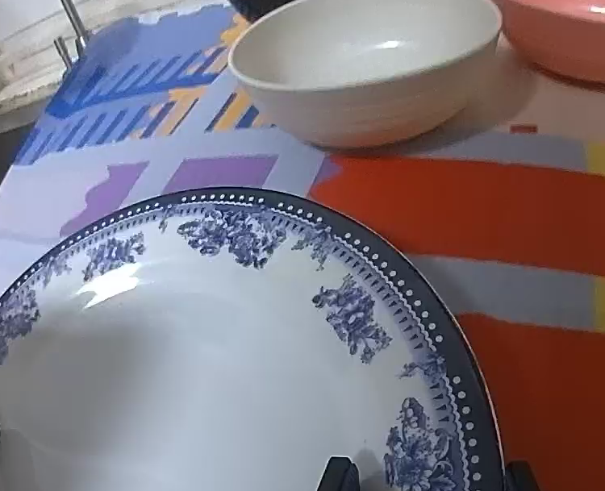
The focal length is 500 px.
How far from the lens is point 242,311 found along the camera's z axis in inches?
6.50

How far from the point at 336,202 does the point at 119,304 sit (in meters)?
0.098

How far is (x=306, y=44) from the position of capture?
26.3 cm

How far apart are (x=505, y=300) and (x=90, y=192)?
0.794ft

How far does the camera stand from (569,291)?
0.154 m

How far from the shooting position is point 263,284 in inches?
6.50

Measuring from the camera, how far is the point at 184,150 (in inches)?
11.01

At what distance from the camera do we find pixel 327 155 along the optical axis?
238mm

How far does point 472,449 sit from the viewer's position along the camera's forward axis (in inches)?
4.07

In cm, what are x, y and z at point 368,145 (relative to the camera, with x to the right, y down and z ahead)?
(2.7, -4.4, 21.6)

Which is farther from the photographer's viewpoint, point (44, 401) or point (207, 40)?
point (207, 40)

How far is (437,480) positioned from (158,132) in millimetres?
269

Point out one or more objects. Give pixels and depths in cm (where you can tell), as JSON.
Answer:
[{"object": "white bowl", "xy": [368, 60], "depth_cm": 26.4}, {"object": "pink bowl", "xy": [594, 14]}]

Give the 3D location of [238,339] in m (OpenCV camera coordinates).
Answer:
(-0.022, 0.030, 0.161)

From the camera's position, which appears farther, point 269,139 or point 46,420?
point 269,139

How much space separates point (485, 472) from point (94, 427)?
0.131 metres

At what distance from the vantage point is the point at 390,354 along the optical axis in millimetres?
131

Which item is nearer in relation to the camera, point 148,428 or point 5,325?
point 148,428
